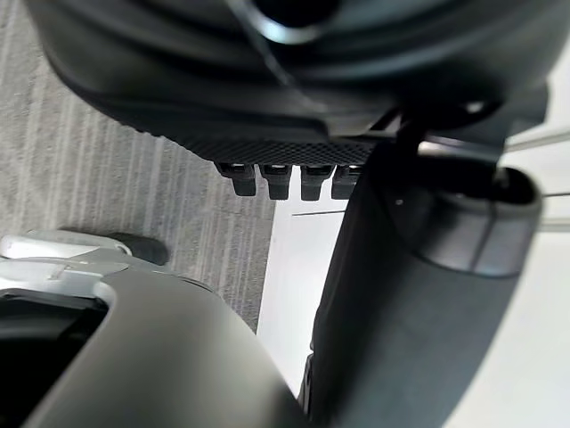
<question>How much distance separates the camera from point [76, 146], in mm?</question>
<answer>503 mm</answer>
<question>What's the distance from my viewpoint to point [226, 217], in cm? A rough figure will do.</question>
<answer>64 cm</answer>
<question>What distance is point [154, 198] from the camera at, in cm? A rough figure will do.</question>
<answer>57 cm</answer>
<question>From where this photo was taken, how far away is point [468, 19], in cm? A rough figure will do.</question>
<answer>3 cm</answer>
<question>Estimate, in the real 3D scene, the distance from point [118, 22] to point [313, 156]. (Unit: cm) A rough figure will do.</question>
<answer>5 cm</answer>
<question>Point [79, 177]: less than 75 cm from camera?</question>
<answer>Yes</answer>
